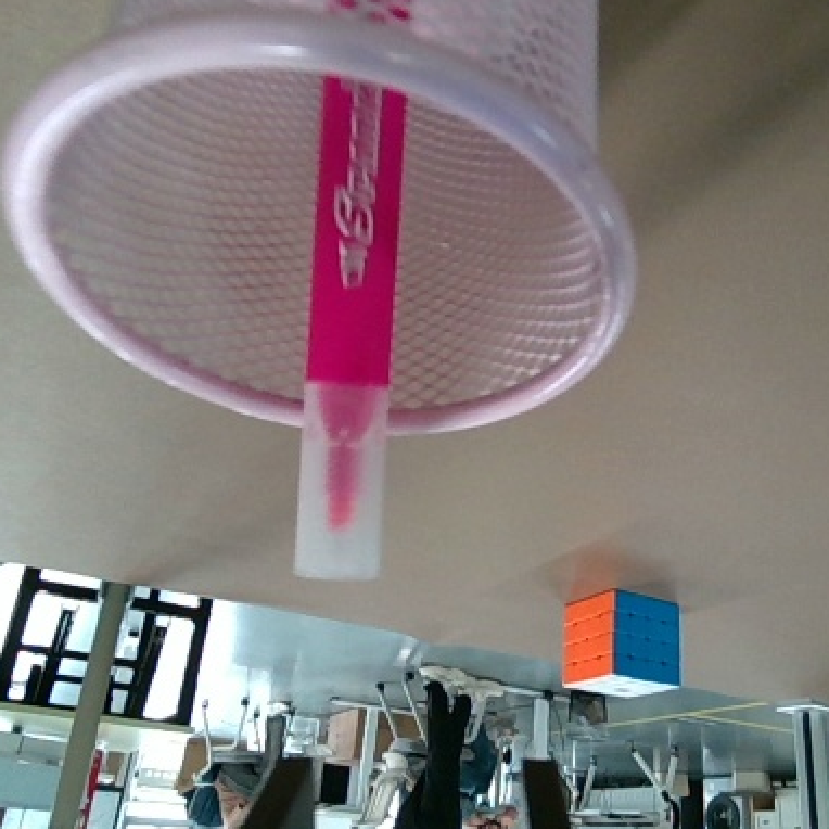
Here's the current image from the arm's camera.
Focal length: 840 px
- The pink marker: nearer than 0.2 m to the end effector's fingertips? Answer in JSON.
- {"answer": true}
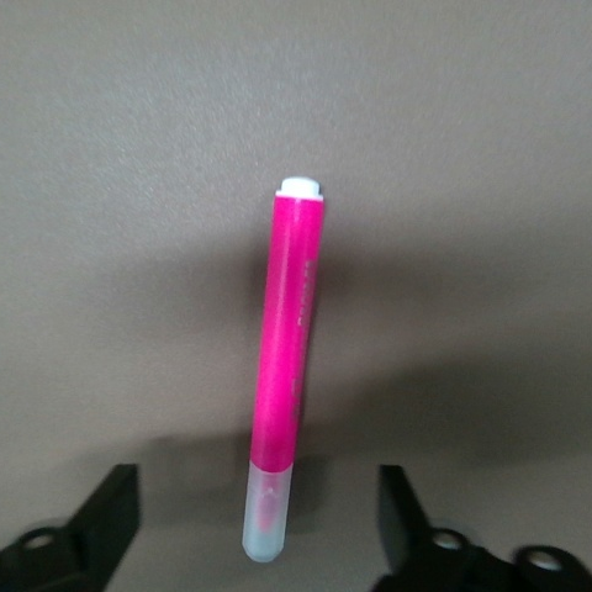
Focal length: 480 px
- The pink marker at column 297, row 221: nearer than 0.19 m to the end effector's fingertips? Answer in JSON.
- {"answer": true}
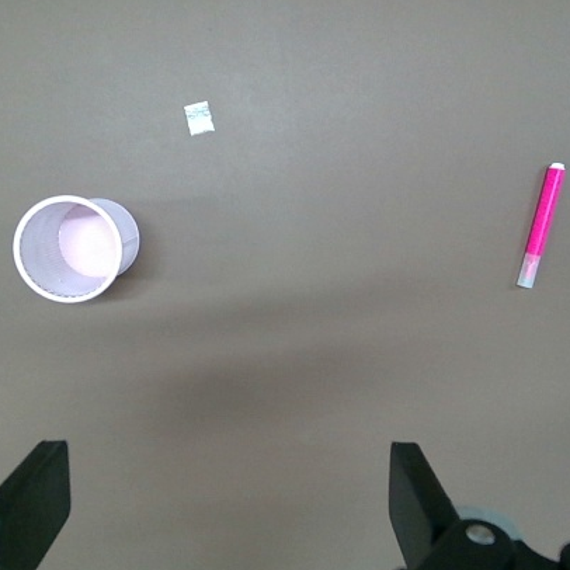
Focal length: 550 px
- The cup: nearer than 0.3 m to the end effector's fingertips? Answer in JSON.
- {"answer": false}
